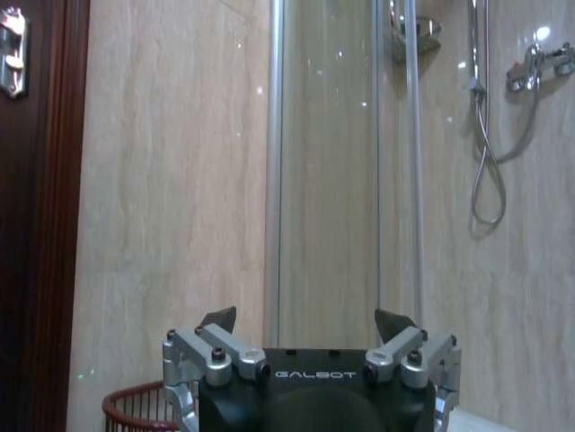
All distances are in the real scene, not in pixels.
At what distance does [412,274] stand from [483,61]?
1.050 m

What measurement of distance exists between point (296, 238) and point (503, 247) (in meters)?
0.903

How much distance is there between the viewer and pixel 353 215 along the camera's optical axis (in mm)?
774

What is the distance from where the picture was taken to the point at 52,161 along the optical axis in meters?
0.617

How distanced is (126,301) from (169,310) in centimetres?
10.4

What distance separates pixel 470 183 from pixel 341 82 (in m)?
0.831

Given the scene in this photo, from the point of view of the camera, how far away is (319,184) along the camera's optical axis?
2.865 feet

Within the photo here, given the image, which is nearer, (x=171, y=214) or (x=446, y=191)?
(x=171, y=214)

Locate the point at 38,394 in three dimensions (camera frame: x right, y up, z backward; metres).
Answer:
(-0.512, -0.264, -0.585)

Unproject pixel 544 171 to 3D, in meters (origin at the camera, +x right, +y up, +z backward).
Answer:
(0.977, 0.138, -1.140)

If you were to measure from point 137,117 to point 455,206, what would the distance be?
1.307 meters

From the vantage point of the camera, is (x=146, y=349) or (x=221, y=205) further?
(x=221, y=205)

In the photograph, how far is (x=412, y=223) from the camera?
0.690m

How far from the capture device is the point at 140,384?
0.712m

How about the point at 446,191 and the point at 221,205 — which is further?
the point at 446,191

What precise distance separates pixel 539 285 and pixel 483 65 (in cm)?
73.2

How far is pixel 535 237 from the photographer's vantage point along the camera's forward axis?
114.0 centimetres

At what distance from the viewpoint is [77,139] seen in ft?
2.093

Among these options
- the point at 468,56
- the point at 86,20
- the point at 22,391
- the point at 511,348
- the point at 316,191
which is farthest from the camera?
the point at 468,56

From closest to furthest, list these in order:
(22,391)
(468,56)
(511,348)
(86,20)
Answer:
(22,391)
(86,20)
(511,348)
(468,56)

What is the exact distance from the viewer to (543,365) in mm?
1090

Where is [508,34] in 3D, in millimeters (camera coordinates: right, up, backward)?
(920, 592, -1258)

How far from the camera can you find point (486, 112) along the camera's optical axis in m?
1.292
